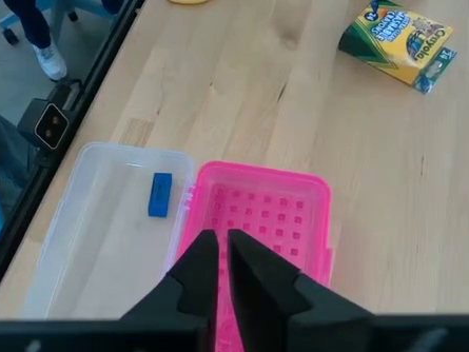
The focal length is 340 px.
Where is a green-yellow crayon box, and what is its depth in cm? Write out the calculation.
Position in the image: (393, 37)
Edge pixels: (356, 18), (447, 65)
Size in the image = sqrt((447 - 356)**2 + (65 - 18)**2) = 102 px
Actual size ~ 12.0 cm
Depth = focal length * actual size / size in the image = 340 * 12.0 / 102 = 40.0 cm
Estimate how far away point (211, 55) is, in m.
0.45
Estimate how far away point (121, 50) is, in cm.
47.3
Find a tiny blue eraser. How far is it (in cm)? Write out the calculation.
Position in the image: (158, 201)
Edge pixels: (156, 216), (163, 173)
Size in the image = sqrt((163 - 156)**2 + (216 - 173)**2) = 44 px
Actual size ~ 4.9 cm
Depth = focal length * actual size / size in the image = 340 * 4.9 / 44 = 37.9 cm
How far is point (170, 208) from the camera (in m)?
0.38
